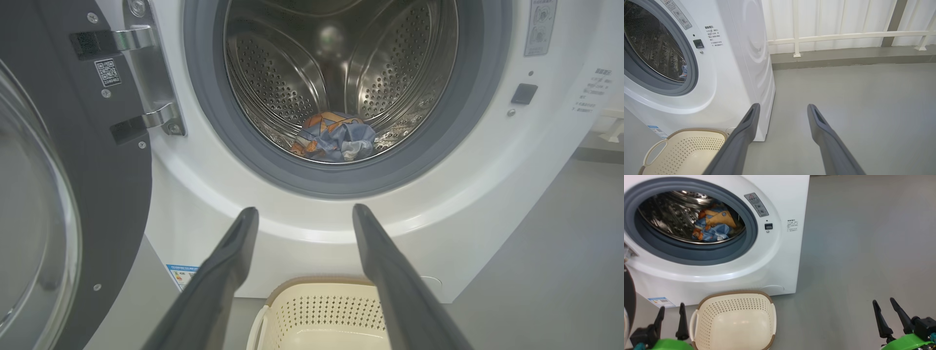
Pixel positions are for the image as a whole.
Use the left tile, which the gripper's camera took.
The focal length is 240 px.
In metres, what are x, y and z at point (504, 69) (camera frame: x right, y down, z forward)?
(0.200, -0.106, 0.239)

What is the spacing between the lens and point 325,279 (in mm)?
411

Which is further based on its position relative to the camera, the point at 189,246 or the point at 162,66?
the point at 189,246

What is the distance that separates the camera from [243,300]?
494 mm

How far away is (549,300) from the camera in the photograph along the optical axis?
1.686 ft

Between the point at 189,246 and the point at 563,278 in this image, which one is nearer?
the point at 189,246

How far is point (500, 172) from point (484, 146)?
0.044 metres

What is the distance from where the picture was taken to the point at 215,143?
29.4 cm

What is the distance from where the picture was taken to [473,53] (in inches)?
9.48

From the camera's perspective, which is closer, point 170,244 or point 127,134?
point 127,134

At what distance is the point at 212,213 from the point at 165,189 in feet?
0.230

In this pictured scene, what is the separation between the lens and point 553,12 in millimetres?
204

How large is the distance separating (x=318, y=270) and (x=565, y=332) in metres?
0.537

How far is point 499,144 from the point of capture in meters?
0.286

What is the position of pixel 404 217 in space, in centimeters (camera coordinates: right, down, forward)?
(13.9, 7.1, 35.8)

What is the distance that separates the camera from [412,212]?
353 millimetres

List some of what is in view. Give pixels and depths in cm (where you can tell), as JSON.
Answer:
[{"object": "drum", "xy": [340, 63]}, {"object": "glass bowl", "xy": [34, 219]}, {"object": "hinge", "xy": [150, 72], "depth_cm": 23.1}]

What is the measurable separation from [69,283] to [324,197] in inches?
10.65
